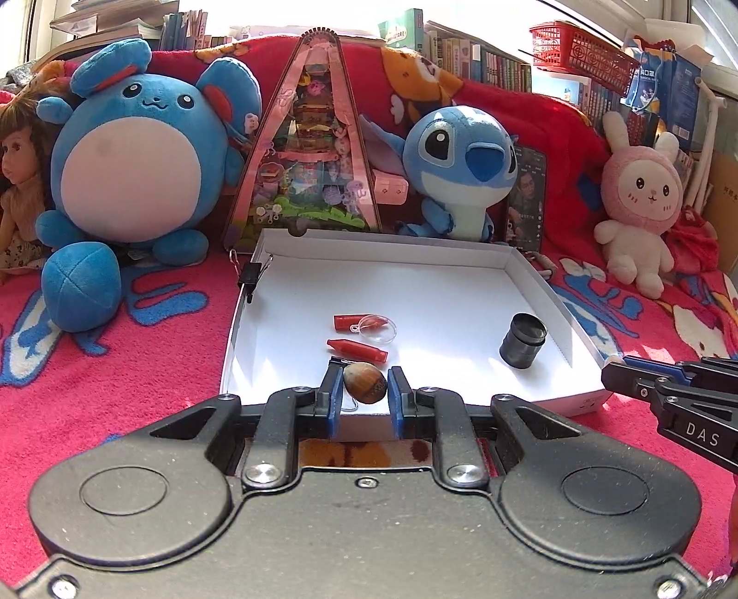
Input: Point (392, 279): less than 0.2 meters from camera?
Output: nope
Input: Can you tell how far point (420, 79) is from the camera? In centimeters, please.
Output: approx. 38.3 centimeters
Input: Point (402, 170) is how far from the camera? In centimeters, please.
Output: approx. 38.5 centimeters
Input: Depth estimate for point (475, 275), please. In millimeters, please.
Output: approx. 391 millimeters
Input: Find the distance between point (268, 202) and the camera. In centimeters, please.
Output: approx. 35.2 centimeters
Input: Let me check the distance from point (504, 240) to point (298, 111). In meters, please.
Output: approx. 0.339 meters
